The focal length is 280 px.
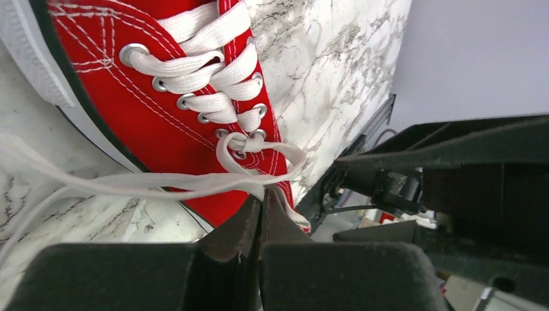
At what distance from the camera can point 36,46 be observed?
3.23 inches

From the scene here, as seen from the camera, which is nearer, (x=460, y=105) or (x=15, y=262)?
(x=15, y=262)

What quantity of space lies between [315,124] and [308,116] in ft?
0.107

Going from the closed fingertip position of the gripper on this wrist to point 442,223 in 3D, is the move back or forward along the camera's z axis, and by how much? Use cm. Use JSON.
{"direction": "forward", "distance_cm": 3.9}

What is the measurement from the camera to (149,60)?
0.096 metres

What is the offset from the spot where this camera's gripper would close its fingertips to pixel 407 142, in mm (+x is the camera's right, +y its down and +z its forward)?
(91, -29, 30)

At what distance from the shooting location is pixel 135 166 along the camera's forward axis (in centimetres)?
12.6

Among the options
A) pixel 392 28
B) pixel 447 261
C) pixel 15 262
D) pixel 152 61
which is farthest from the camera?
pixel 392 28

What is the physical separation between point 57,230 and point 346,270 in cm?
15.1

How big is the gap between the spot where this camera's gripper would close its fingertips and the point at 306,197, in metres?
0.278

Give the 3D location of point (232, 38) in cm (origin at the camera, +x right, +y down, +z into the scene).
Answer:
(-1.8, -4.9, 11.3)

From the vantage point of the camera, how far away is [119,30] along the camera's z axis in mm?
88

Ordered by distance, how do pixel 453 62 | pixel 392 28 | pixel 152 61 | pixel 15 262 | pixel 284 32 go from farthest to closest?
1. pixel 453 62
2. pixel 392 28
3. pixel 284 32
4. pixel 15 262
5. pixel 152 61

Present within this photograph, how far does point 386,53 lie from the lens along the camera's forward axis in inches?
21.37

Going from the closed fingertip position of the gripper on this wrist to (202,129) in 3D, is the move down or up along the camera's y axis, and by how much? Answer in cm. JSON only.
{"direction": "up", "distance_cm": 3.4}

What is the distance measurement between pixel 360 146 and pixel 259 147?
46.5cm

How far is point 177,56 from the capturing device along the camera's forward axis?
10.7 cm

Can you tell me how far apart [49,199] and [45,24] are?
0.081 m

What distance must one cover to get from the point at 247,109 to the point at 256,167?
41 millimetres

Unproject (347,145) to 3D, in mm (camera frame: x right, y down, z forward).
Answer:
(130, -25, 523)

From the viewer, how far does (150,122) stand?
0.395ft

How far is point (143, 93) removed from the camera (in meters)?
0.110

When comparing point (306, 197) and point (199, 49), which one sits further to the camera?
point (306, 197)

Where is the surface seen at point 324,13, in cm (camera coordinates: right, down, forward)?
(4.6, -14.5, 27.8)

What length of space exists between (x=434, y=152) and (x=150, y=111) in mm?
137

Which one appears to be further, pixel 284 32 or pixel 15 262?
pixel 284 32

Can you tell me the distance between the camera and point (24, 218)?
0.118m
